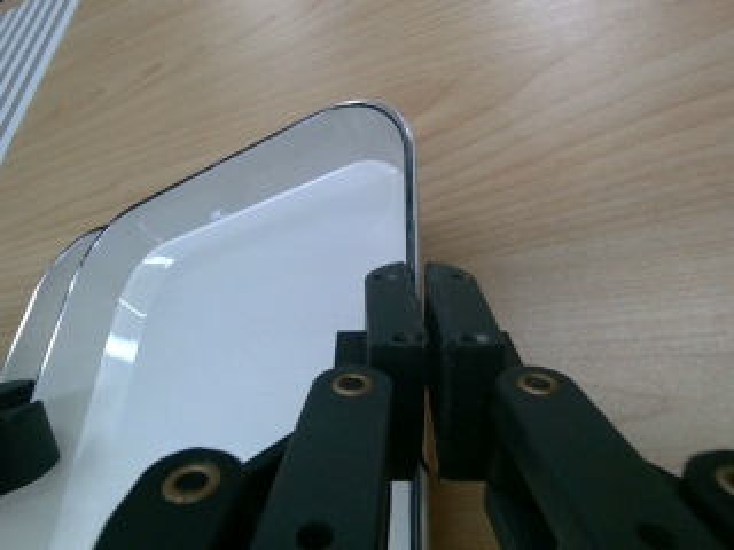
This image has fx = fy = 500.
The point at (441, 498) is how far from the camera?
About 12.7 cm.
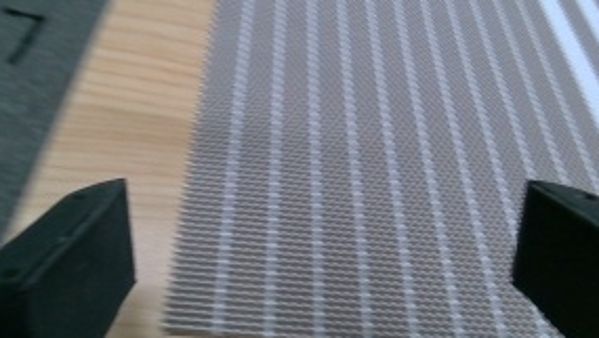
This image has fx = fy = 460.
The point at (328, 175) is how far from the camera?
About 14.3 cm.
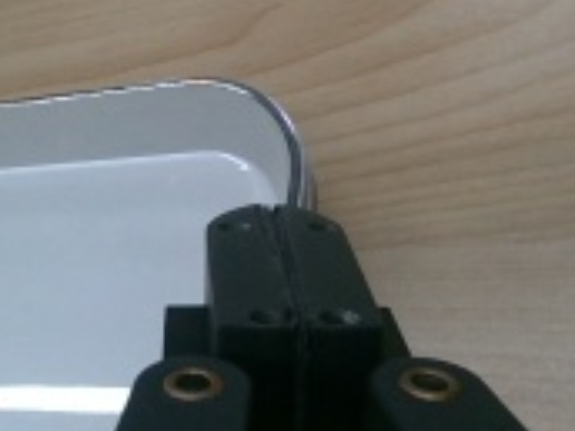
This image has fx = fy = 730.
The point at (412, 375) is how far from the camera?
About 7.5 cm.
